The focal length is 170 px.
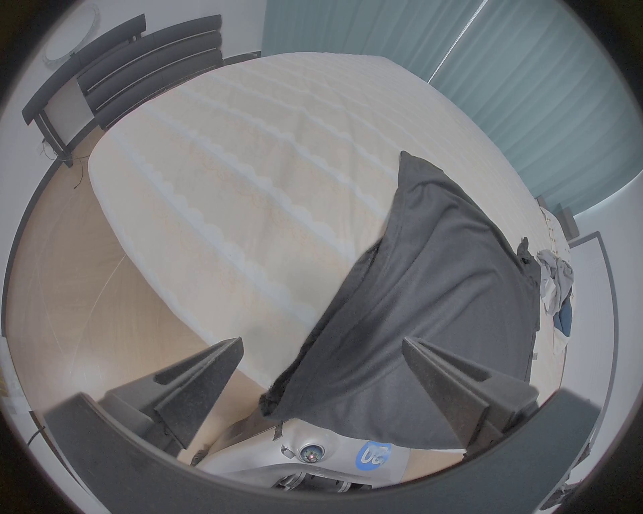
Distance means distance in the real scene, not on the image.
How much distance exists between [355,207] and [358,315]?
11.9 centimetres

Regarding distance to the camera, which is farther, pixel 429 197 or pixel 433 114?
pixel 433 114

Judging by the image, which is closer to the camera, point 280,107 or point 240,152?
point 240,152

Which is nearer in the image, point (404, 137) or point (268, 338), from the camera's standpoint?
point (268, 338)

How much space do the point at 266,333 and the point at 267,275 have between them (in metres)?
0.051

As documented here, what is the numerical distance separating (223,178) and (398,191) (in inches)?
8.66

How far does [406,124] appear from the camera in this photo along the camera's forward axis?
11.96 inches

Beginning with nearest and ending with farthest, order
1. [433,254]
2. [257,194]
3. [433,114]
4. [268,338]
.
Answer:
[268,338] → [257,194] → [433,254] → [433,114]

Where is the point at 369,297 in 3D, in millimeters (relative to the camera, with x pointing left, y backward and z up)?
(-48, -162, -40)

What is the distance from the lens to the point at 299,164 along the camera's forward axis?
193 mm

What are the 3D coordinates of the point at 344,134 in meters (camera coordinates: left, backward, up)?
(-0.037, -0.232, 0.188)

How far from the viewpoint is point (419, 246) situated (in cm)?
19.1

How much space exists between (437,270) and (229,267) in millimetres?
229

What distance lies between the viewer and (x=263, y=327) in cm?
13.8

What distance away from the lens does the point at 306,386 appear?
0.131m

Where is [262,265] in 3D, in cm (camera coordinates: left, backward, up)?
(5.2, -15.1, -0.8)

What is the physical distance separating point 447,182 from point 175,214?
1.255ft

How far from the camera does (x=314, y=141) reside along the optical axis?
212mm

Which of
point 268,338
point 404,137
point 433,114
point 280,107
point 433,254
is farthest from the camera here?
point 433,114

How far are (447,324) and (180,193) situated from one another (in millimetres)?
342

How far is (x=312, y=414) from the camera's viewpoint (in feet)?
0.431

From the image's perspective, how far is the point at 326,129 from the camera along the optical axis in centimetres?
22.7

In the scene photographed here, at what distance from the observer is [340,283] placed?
6.47 inches
